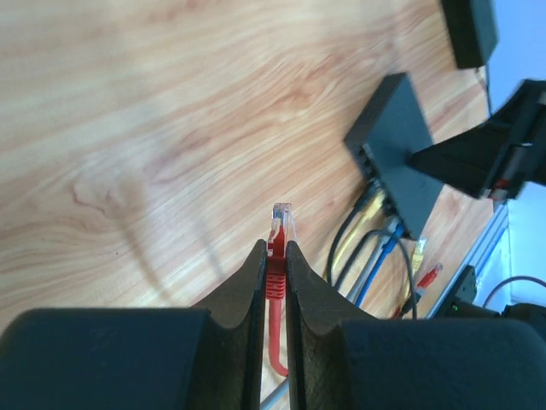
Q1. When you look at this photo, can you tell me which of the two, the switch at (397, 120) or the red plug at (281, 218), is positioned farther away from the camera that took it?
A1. The switch.

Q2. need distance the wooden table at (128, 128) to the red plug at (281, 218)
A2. 10.6 centimetres.

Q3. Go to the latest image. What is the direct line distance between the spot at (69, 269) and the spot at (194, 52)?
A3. 14.7 centimetres.

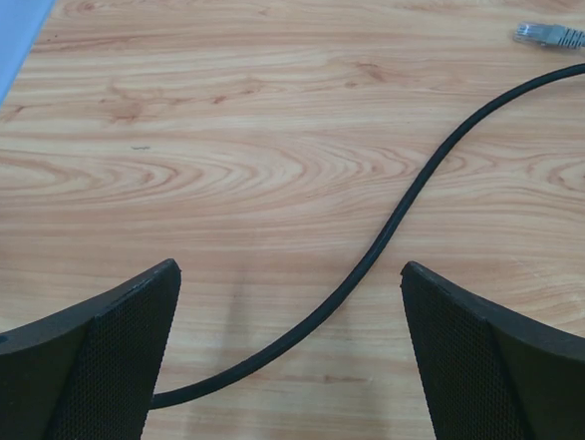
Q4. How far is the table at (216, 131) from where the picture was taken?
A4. 27.1 centimetres.

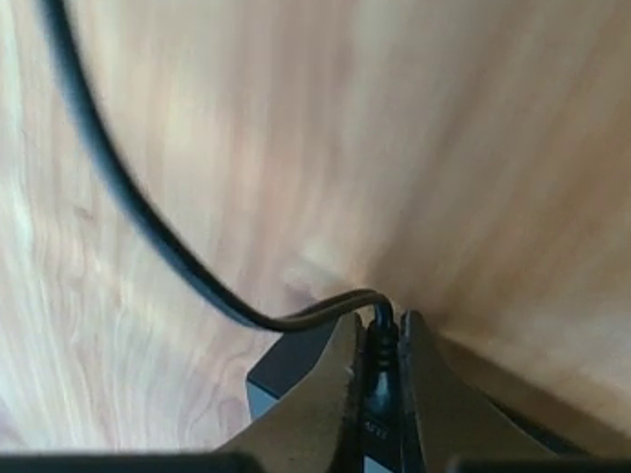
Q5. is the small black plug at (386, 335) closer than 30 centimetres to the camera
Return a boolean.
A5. True

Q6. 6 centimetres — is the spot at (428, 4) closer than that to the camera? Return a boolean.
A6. False

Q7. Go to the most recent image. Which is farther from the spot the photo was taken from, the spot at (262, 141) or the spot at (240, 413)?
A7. The spot at (240, 413).

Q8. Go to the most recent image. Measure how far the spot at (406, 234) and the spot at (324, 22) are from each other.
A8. 4.3 centimetres.

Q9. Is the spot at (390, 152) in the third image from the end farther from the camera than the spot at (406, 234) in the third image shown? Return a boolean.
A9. True

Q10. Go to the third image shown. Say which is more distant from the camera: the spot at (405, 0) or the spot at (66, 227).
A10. The spot at (66, 227).

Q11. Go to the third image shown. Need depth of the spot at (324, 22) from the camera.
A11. 11.7 centimetres.

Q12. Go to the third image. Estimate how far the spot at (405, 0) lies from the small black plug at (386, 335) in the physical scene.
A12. 6.7 centimetres.

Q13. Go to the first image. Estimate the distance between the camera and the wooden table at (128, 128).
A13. 18.8 centimetres.

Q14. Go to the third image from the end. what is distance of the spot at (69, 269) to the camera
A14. 17.6 centimetres.

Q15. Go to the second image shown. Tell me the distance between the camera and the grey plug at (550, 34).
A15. 27.3 centimetres.

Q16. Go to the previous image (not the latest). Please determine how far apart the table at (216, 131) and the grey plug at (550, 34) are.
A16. 24.5 centimetres.

